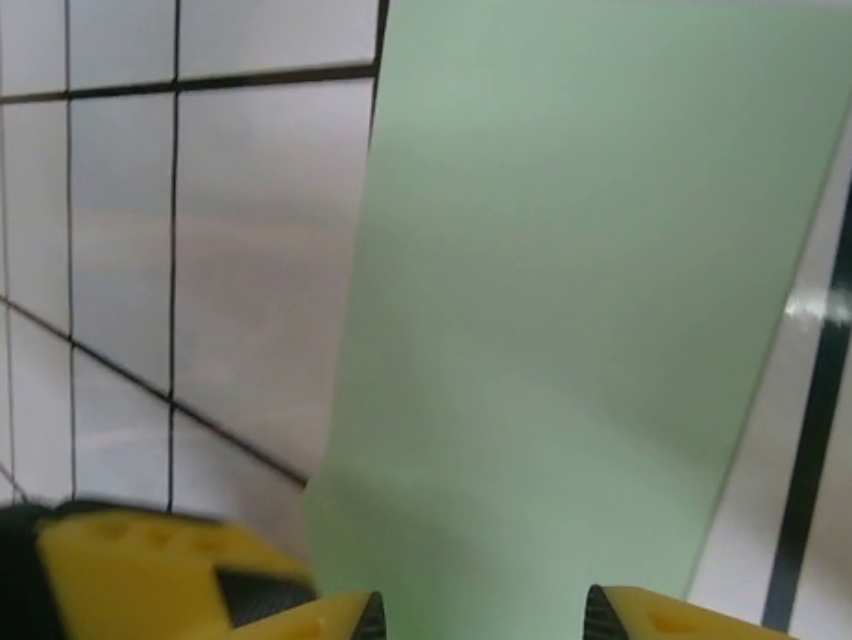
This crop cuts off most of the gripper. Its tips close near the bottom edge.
how far from the paper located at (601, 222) are the gripper tips right now
[A] 12.0 cm
[B] 3.5 cm
[C] 6.4 cm
C
